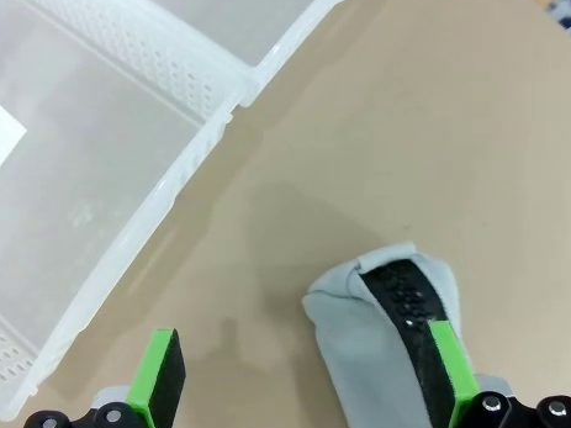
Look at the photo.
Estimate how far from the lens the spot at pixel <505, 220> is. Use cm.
Approx. 30.0 cm
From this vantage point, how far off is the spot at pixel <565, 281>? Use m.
Approx. 0.300 m
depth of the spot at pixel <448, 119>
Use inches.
Approx. 12.0 in
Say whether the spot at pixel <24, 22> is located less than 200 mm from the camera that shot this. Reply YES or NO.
NO
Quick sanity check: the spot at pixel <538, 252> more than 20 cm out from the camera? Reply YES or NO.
YES
